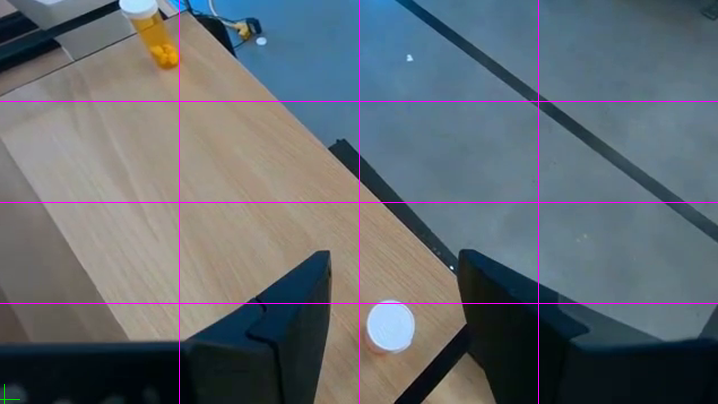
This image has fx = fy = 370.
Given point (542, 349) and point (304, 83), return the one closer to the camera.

point (542, 349)

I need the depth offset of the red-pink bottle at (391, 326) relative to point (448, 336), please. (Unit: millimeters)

-58

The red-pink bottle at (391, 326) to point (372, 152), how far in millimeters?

1315

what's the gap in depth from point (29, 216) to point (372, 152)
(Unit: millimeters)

1064

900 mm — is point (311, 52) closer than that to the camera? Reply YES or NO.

NO

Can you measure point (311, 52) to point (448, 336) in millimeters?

1672

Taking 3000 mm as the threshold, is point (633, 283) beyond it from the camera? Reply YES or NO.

NO

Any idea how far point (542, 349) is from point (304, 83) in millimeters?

1671

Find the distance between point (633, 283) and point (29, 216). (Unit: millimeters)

1662

